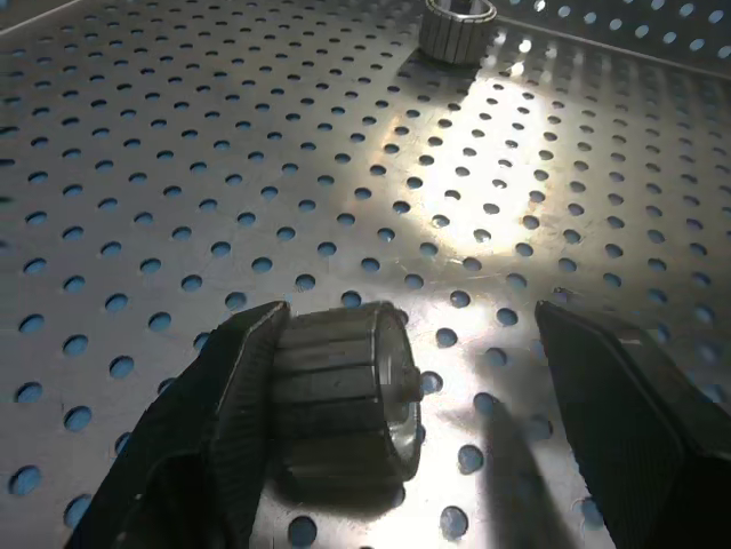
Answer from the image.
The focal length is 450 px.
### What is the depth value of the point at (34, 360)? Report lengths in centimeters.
I'd estimate 10.7 cm.

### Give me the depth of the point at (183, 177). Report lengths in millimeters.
The camera is 152 mm from the point at (183, 177).

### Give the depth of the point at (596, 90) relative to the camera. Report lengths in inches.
Looks like 8.7 in.

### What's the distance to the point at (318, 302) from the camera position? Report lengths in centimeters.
Estimated at 12.5 cm.

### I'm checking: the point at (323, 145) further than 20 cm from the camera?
no

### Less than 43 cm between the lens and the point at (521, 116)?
yes

